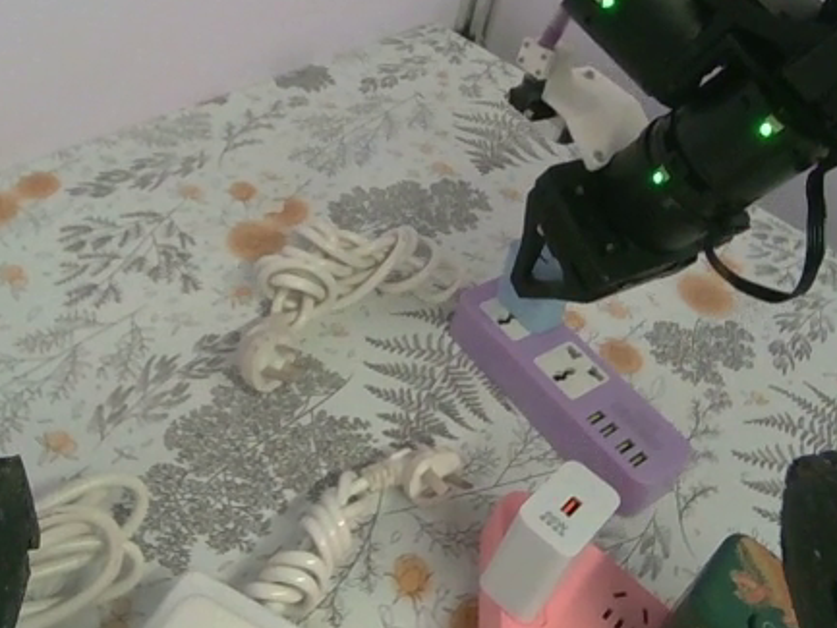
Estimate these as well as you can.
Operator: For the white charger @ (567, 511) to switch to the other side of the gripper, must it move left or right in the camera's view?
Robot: left
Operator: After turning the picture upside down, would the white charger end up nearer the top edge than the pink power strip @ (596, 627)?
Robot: no
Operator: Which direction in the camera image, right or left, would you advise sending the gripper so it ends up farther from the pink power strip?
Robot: left
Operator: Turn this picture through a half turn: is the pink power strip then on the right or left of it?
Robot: left
